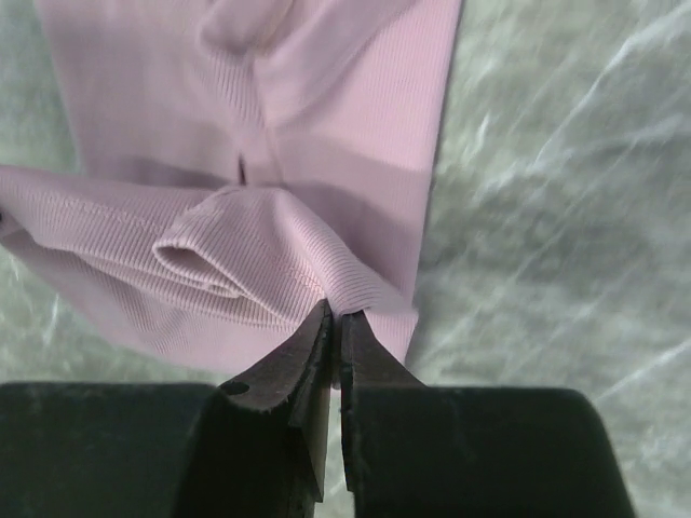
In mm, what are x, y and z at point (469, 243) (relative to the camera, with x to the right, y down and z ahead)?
(52, -6, 192)

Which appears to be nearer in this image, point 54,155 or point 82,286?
point 82,286

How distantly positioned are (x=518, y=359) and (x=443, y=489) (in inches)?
7.75

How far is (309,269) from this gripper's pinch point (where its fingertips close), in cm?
1.8

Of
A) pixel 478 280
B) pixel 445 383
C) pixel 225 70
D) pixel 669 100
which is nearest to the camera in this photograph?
pixel 669 100

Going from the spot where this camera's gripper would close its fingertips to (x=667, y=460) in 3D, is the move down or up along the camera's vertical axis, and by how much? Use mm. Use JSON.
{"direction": "down", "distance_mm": 82}

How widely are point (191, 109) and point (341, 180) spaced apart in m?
0.078

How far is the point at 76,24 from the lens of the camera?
198mm

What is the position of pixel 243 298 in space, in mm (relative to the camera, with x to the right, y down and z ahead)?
(-43, 16, 165)

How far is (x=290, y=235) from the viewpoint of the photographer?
153 mm

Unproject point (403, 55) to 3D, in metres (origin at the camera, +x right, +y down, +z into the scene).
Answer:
(0.019, -0.078, 0.163)

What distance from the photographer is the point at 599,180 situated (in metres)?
0.167

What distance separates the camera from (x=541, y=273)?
18.8 centimetres

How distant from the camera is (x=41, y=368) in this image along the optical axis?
1.055 ft

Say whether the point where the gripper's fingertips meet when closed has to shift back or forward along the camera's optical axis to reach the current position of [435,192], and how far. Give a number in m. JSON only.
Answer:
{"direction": "forward", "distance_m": 0.037}

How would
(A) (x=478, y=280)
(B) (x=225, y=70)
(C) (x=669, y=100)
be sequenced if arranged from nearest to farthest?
(C) (x=669, y=100), (B) (x=225, y=70), (A) (x=478, y=280)

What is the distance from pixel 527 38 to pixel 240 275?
0.136m

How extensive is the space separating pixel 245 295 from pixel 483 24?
133 millimetres

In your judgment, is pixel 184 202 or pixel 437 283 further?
pixel 437 283

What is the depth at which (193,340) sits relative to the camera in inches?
8.59

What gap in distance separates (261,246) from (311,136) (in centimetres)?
6.0

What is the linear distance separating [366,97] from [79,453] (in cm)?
16.5

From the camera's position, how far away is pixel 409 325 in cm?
18.9

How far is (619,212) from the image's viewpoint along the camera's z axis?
0.169 meters

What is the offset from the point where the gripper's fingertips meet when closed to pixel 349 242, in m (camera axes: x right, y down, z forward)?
(0.003, -0.025, 0.048)

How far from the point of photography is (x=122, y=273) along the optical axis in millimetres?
167

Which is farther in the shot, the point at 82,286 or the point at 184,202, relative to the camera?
the point at 82,286
